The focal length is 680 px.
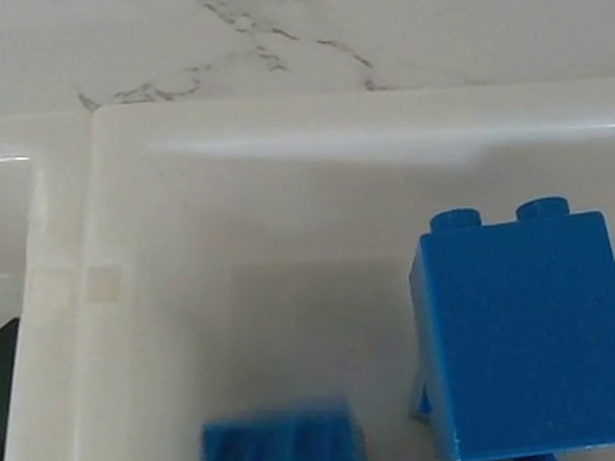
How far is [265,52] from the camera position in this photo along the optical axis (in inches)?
8.73

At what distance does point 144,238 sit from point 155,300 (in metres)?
0.01

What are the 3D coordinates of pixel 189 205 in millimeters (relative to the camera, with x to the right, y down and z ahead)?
(-23, -5, 136)

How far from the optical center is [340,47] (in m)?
0.22

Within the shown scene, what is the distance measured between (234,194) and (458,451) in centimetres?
6.4

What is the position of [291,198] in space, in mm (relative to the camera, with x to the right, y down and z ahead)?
(-3, -6, 139)

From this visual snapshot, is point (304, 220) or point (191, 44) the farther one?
point (191, 44)

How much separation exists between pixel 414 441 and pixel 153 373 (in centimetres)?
8.3

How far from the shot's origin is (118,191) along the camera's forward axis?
0.12m

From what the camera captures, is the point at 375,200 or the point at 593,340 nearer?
the point at 593,340

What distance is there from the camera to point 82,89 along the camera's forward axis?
0.22 m

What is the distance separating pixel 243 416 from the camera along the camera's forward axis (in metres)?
0.18

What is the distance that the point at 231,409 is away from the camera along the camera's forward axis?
0.18 metres

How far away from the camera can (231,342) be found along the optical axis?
189 millimetres

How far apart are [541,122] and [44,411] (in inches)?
3.92

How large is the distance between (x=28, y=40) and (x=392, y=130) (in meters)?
0.16

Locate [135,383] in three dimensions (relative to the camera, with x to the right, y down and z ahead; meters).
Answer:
(-0.029, 0.026, 0.116)

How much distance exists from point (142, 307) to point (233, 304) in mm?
71

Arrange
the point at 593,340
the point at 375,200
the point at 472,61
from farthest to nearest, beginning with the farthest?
1. the point at 472,61
2. the point at 375,200
3. the point at 593,340

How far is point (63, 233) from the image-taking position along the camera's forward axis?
0.12 meters

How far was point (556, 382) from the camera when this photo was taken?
10.8 cm

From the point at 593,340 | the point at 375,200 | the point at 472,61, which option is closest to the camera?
the point at 593,340

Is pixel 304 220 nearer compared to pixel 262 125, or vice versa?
pixel 262 125
